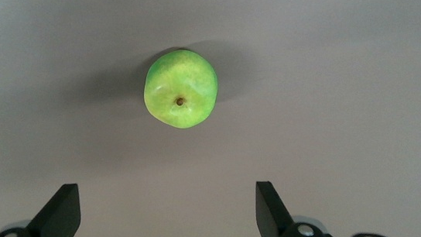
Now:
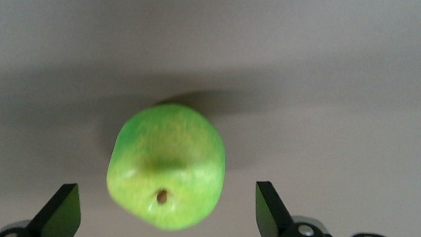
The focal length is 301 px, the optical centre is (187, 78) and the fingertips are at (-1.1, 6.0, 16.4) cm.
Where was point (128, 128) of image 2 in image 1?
[154, 65]
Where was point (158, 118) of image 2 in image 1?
[171, 56]
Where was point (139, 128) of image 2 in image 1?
[161, 63]
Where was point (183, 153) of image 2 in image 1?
[190, 72]
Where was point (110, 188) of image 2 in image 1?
[146, 100]
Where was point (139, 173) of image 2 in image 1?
[164, 87]
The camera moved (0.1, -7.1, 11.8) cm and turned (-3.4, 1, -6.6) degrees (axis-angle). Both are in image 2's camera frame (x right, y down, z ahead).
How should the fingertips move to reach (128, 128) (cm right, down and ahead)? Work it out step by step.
Same point in image 1: (154, 65)
Lens distortion: small
With the camera's turn undone = (154, 65) rotated by (3.4, -1, 6.6) degrees = (151, 43)
Disparity in y = 43 - 128 = -85 px
Pixels from centre = 43 - 78 = -35 px
Depth = (focal length * move down - pixels from centre * move ahead) / disparity = (301 * (-7.1) - (-35) * 11.8) / (-85) = (-2137.1 - (-413)) / (-85) = -1724.1 / (-85) = 20.3 cm
Right of the camera = (x - centre x) * depth / focal length = (128 - 187) * 20.3 / 301 = -4.0 cm
Down from the camera = (y - centre y) * depth / focal length = (128 - 78) * 20.3 / 301 = 3.4 cm
From the fingertips = (right, down, depth) - fingertips = (-4.0, 3.4, 20.3) - (-1.1, 6.0, 16.4) = (-2.9, -2.6, 3.9) cm
Between the fingers? no
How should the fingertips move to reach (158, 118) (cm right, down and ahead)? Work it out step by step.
Same point in image 1: (171, 56)
Lens distortion: small
With the camera's turn undone = (171, 56) rotated by (3.4, -1, 6.6) degrees = (169, 36)
Disparity in y = 36 - 118 = -82 px
Pixels from centre = 36 - 78 = -42 px
Depth = (focal length * move down - pixels from centre * move ahead) / disparity = (301 * (-7.1) - (-42) * 11.8) / (-82) = (-2137.1 - (-495.6)) / (-82) = -1641.5 / (-82) = 20.0 cm
Right of the camera = (x - centre x) * depth / focal length = (158 - 187) * 20.0 / 301 = -1.9 cm
Down from the camera = (y - centre y) * depth / focal length = (118 - 78) * 20.0 / 301 = 2.7 cm
From the fingertips = (right, down, depth) - fingertips = (-1.9, 2.7, 20.0) - (-1.1, 6.0, 16.4) = (-0.8, -3.3, 3.6) cm
Between the fingers? no
